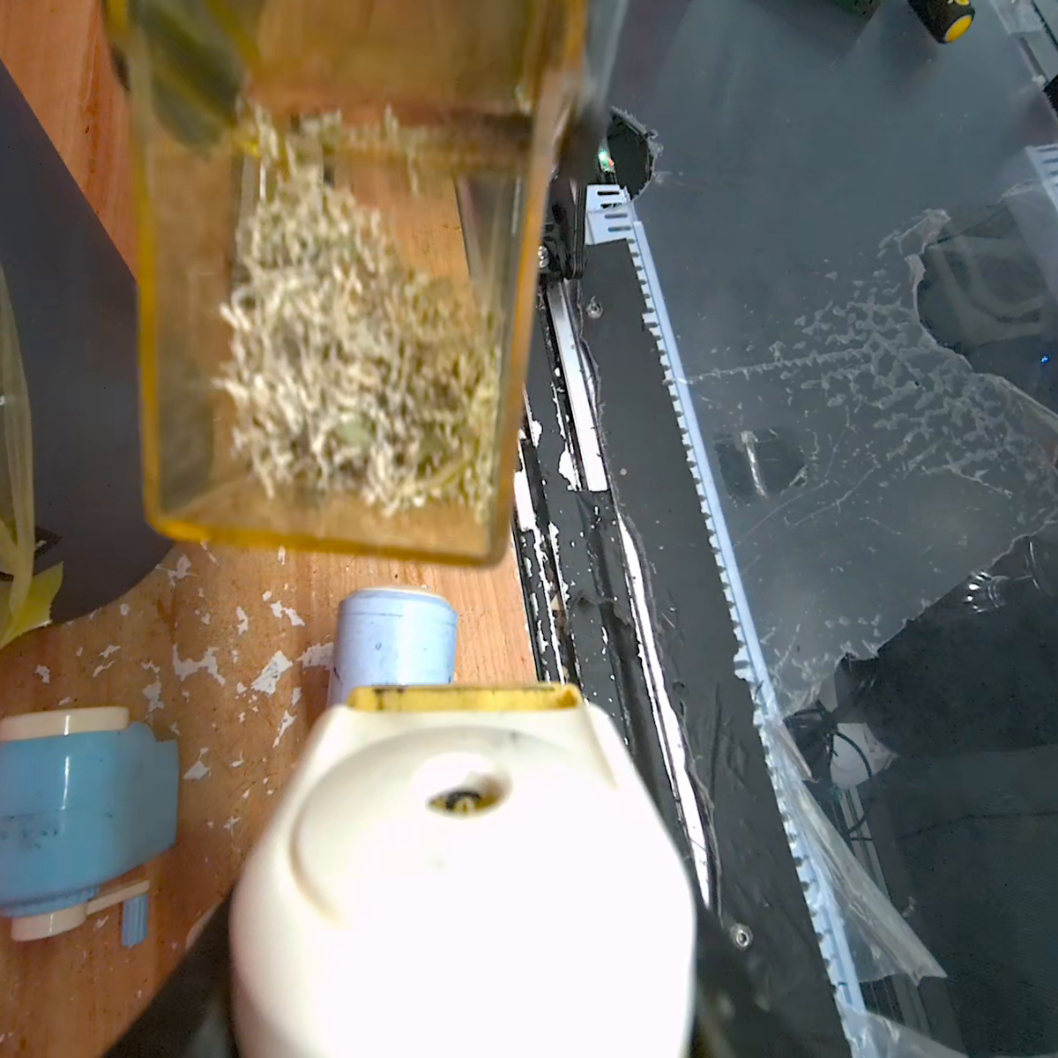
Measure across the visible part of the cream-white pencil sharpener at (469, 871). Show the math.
Actual span ~ 4.6 cm
Edge pixels: (243, 871), (686, 871)
Span in pixels = 686 - 243 = 443 px
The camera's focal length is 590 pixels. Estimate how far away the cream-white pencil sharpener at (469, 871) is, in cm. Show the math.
Depth = focal length * actual span / span in pixels = 590 * 4.6 / 443 = 6.1 cm
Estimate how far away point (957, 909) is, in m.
0.310
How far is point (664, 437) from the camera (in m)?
0.382
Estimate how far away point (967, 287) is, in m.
0.430
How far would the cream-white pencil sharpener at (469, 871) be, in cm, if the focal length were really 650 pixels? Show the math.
Depth = focal length * actual span / span in pixels = 650 * 4.6 / 443 = 6.7 cm
